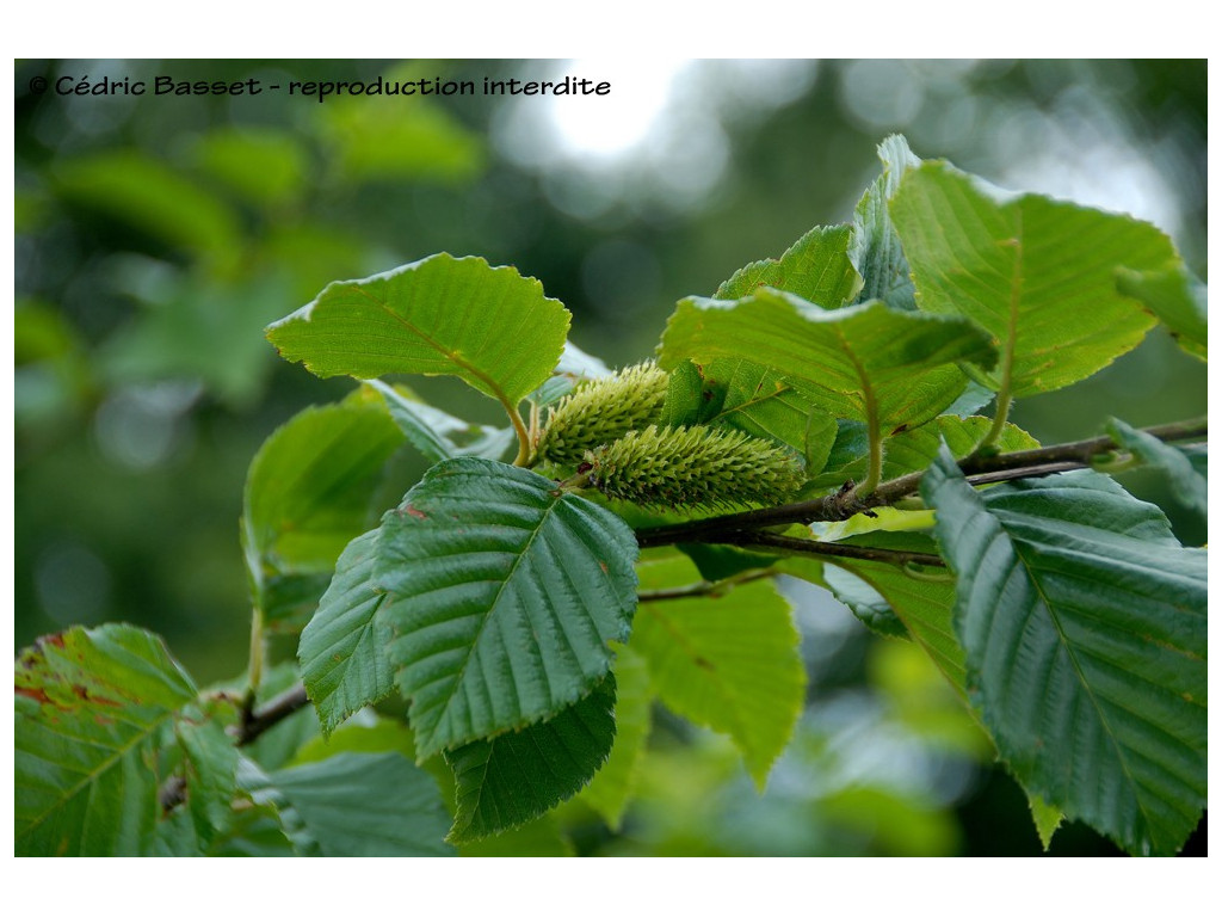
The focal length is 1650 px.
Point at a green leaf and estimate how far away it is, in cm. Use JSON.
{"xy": [1082, 647], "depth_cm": 24.2}
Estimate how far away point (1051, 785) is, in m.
0.230
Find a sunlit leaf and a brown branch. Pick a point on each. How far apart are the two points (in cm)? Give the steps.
Sunlit leaf: at (834, 354), depth ≈ 24.5 cm
Brown branch: at (901, 487), depth ≈ 25.5 cm
Difference in the image plane ≈ 2.3 cm
Depth difference = 25.5 - 24.5 = 1.0 cm
Straight-line distance = sqrt(difference in the image plane^2 + depth difference^2) = sqrt(2.3^2 + 1.0^2) = 2.5 cm
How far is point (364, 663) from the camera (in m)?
0.255
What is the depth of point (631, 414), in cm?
27.6
